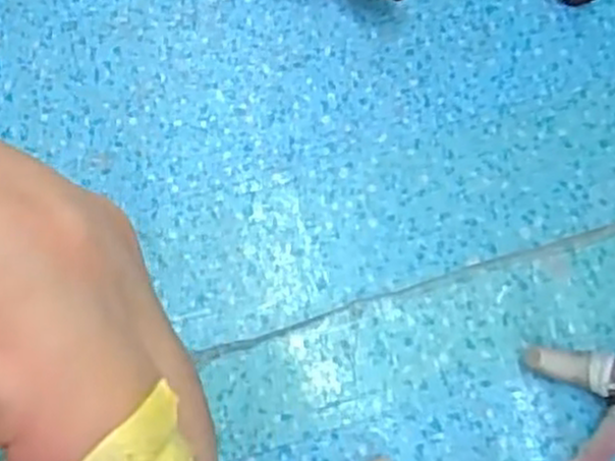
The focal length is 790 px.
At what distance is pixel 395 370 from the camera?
0.641ft

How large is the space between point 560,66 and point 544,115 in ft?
0.049

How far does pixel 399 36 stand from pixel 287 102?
0.119 ft

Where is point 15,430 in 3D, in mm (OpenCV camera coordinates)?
(-35, 23, 96)

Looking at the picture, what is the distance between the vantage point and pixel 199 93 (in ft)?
0.687

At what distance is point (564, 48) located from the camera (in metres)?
0.215

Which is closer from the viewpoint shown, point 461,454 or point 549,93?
point 461,454

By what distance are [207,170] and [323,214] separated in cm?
3.2

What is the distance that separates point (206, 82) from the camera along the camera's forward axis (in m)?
0.210

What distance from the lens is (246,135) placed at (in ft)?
0.680

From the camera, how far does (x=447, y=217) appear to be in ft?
0.669

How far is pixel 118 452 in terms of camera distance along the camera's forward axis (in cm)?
9.9

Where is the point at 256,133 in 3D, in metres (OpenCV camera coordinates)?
(-0.014, -0.026, 0.207)

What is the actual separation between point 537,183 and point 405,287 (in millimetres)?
44

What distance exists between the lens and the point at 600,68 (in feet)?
0.701

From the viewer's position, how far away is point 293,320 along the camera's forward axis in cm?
19.6

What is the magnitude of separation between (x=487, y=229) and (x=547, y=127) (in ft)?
0.106

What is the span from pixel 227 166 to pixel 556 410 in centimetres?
9.6

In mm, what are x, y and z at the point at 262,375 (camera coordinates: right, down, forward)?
(-11, 33, 194)
